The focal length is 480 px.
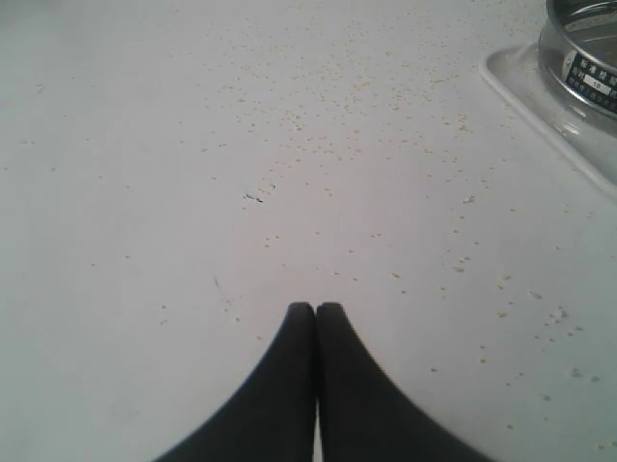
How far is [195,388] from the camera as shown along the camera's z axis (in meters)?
0.233

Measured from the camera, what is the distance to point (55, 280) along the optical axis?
0.282 metres

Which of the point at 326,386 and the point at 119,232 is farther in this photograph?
the point at 119,232

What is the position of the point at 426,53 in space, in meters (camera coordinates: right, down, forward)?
(0.106, -0.160, 0.429)

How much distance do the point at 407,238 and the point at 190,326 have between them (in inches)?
5.28

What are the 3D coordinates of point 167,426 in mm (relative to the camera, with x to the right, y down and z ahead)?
(-64, 88, 222)

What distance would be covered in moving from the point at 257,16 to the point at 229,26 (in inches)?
1.36

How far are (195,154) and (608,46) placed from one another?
349 mm

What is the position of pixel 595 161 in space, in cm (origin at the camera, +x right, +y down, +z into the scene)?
(19.1, -4.7, 32.1)

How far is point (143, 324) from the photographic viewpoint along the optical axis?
0.259 m

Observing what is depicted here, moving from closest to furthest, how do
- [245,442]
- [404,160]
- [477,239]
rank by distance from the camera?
1. [245,442]
2. [477,239]
3. [404,160]

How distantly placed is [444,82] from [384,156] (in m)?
0.109

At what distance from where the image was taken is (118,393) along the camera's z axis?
234 mm

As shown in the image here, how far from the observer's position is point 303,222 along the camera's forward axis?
301 mm

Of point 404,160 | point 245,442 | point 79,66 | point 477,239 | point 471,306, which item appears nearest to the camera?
point 245,442

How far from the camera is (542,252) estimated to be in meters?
0.276

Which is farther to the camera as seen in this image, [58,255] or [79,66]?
[79,66]

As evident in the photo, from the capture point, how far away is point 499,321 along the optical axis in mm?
248

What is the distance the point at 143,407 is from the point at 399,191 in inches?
7.69

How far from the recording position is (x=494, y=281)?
26.5cm

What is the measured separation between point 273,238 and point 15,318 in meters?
0.148

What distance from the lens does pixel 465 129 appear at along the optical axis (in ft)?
1.164

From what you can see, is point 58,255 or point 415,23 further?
point 415,23
